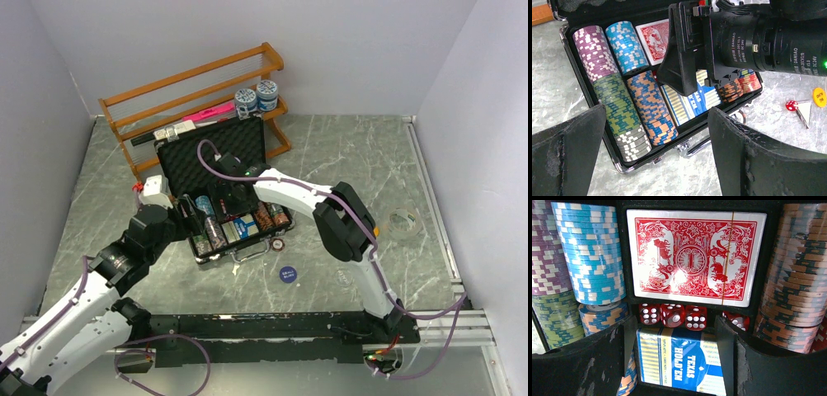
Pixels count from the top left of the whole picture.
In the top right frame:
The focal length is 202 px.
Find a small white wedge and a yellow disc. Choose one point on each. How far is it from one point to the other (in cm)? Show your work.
Small white wedge: pixel (804, 110), depth ≈ 45.5 cm
Yellow disc: pixel (820, 96), depth ≈ 49.5 cm
Difference across the image ≈ 7.5 cm
Depth difference = 49.5 − 45.5 = 4.0 cm
Straight-line distance = √(difference across the image² + depth difference²) = √(7.5² + 4.0²) = 8.5 cm
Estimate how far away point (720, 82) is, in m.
0.227
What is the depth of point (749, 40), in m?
0.184
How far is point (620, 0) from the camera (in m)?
0.278
